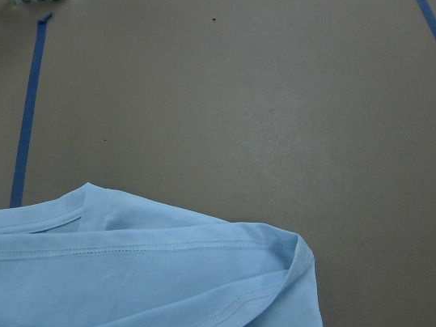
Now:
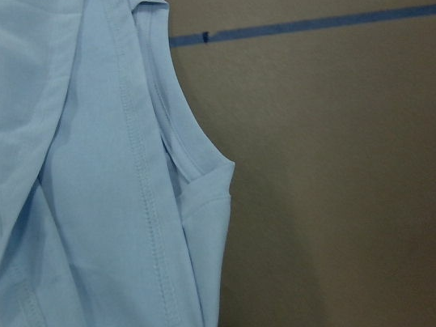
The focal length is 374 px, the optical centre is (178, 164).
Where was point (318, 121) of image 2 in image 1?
out of view
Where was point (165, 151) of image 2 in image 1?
out of view
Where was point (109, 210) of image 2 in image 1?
out of view
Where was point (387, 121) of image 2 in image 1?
out of view
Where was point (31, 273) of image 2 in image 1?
out of view
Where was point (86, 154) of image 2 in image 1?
out of view
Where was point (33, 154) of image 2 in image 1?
out of view
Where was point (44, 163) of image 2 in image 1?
out of view
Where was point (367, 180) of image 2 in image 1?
out of view
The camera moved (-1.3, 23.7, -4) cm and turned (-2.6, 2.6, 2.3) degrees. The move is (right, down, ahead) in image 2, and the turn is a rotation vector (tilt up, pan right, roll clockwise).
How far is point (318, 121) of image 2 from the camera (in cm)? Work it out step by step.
Same point in image 1: out of view, so can't triangulate
Depth by eye ≈ 25.2 cm
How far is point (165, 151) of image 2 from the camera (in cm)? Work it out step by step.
Same point in image 1: out of view, so can't triangulate
Depth by eye ≈ 23.4 cm
